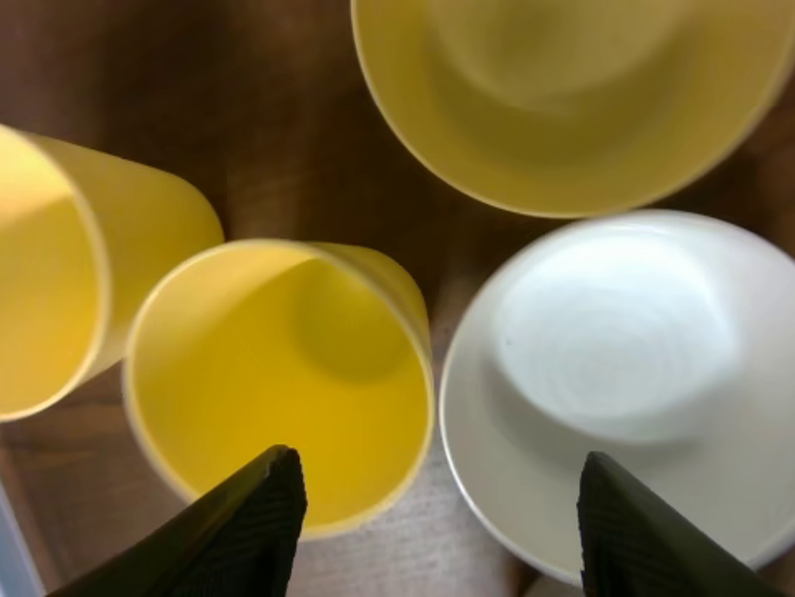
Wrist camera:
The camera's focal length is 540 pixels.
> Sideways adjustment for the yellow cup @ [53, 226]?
Just about 0.134 m to the left.
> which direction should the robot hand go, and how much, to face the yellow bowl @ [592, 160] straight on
0.053 m to the right and 0.037 m up, then it's aligned.
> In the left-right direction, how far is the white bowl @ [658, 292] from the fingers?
Looks like 0.081 m to the right.
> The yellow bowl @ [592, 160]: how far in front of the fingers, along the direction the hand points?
Roughly 0.115 m.
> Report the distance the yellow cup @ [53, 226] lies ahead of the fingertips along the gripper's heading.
About 0.107 m along the axis.
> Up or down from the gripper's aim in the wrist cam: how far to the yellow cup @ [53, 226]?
Jog 0.016 m up.
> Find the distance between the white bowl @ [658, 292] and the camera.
Depth: 0.195 m.
